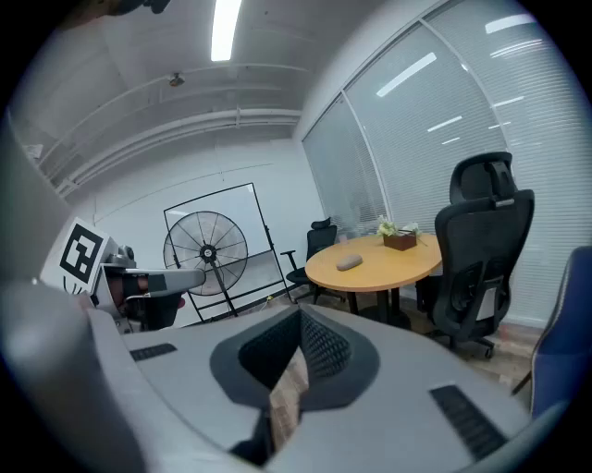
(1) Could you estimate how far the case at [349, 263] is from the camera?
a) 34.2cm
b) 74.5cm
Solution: b
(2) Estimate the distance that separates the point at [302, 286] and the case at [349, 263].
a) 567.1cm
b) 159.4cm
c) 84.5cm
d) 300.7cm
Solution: b
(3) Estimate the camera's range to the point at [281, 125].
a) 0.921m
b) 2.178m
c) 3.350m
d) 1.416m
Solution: b
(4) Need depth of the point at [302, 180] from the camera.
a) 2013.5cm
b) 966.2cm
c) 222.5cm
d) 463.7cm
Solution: c
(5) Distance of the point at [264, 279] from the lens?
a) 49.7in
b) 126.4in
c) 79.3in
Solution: c
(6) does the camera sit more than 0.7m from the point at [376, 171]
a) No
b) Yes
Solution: b
